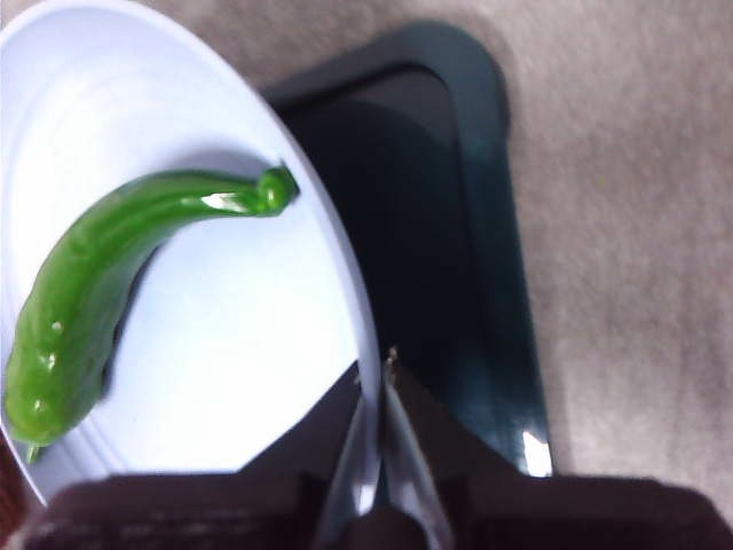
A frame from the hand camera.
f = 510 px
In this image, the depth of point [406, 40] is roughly 14.4 centimeters.
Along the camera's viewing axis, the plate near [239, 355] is 16.4 centimeters out.
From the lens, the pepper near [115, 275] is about 16.4 centimeters away.
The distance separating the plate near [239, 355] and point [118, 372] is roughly 6.7 centimeters.
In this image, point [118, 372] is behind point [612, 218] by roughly 7.2 centimeters.
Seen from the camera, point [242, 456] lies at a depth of 17.3 centimeters.
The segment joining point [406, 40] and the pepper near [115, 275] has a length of 11.4 centimeters.
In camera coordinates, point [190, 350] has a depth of 17.6 centimeters.
